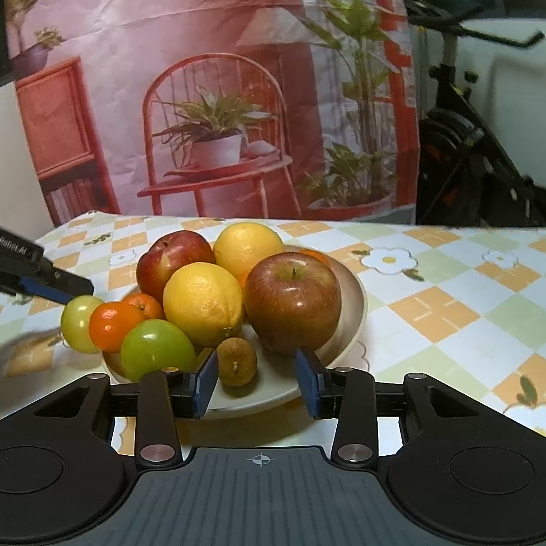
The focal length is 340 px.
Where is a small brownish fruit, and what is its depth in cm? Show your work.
Pixel: (237, 361)
Edges: (234, 337), (240, 387)
Size in pixels = sqrt((240 - 234)^2 + (387 - 337)^2) = 50 px
Physical size ≈ 3.0 cm
Distance from the camera = focal length * physical size / size in pixels = 340 * 3.0 / 50 = 20.4 cm
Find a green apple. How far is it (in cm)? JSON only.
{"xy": [157, 352], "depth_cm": 18.0}
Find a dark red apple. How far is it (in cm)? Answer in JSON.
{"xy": [293, 301], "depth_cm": 18.3}
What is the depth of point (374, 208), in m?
1.12
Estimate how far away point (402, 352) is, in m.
0.20
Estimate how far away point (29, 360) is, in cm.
25.0
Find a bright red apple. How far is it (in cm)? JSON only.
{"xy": [174, 261], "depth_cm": 25.1}
